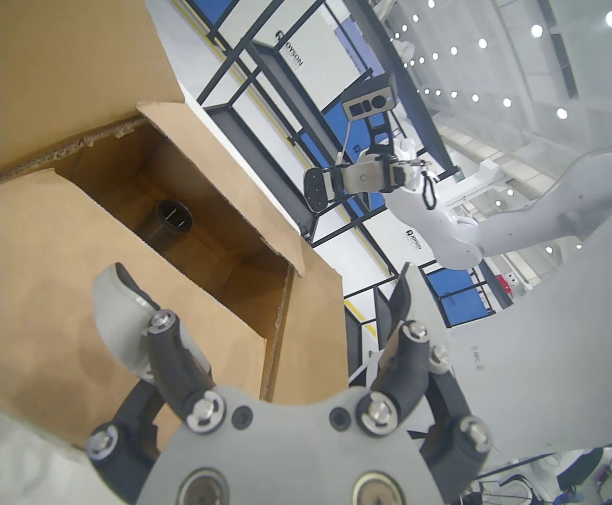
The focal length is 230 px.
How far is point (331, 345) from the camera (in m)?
0.292
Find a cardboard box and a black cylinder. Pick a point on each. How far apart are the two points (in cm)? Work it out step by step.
Cardboard box: at (103, 136), depth ≈ 18.1 cm
Black cylinder: at (154, 230), depth ≈ 30.0 cm
Difference in the image plane ≈ 7.1 cm
Depth difference = 30.0 − 18.1 = 11.9 cm
Straight-line distance = √(difference in the image plane² + depth difference²) = √(7.1² + 11.9²) = 13.9 cm
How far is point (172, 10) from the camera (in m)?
1.954
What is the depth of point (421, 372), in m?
0.068
